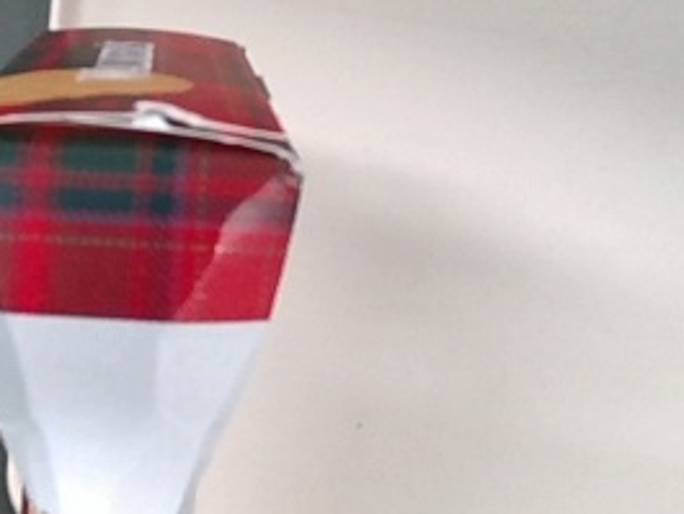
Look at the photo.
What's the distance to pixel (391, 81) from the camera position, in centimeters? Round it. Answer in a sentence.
Pixel (391, 81) has a depth from the camera of 38 cm.
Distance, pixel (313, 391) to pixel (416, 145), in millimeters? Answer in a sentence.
The straight-line distance between pixel (313, 391) and pixel (416, 145) is 102 mm.
